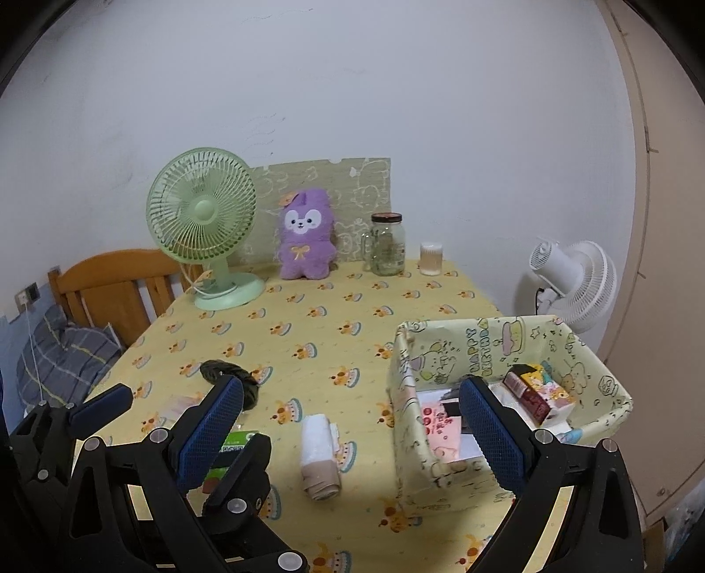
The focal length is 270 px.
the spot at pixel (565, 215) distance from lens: 659 mm
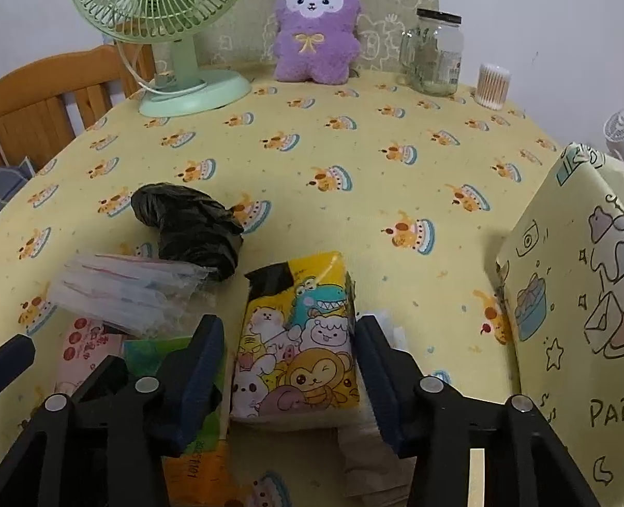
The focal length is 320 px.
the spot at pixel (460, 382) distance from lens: 136 mm
